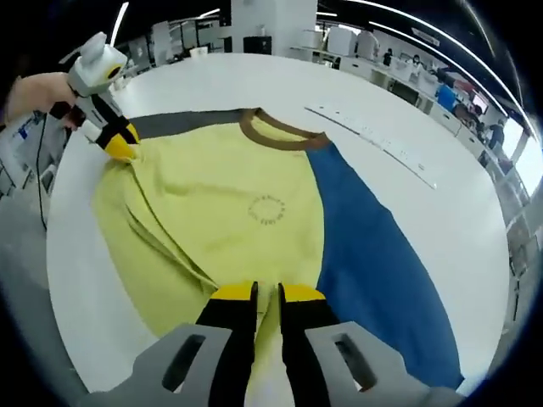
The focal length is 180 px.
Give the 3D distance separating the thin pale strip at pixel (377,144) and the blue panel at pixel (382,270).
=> Approximately 8.8 inches.
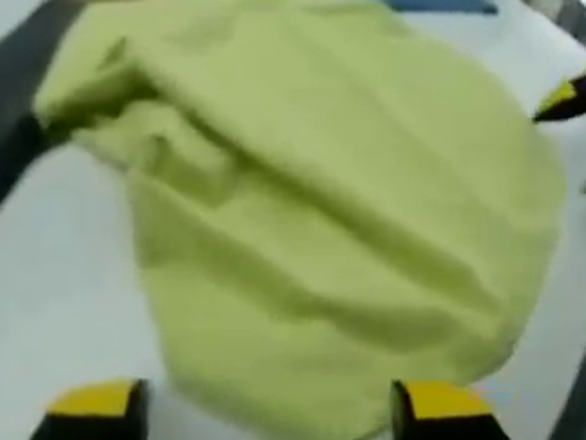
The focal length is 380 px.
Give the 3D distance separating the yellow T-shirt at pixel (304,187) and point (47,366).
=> Approximately 5.0 inches.
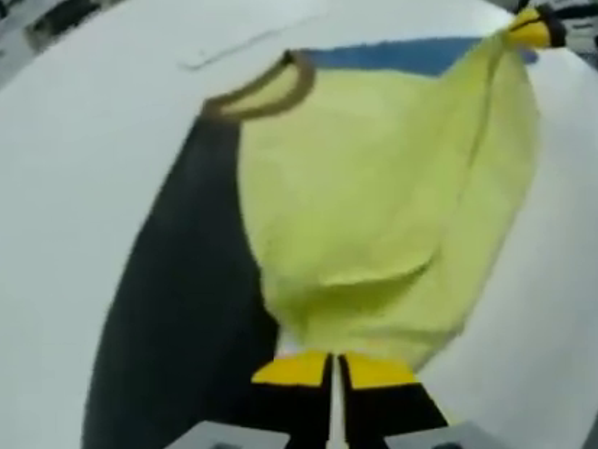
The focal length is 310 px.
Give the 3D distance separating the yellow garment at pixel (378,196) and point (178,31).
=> Approximately 17.4 inches.
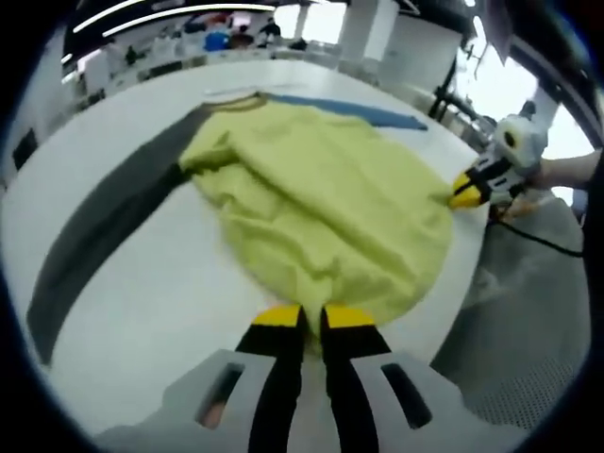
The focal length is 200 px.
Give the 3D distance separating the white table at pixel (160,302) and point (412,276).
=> Approximately 7.6 inches.
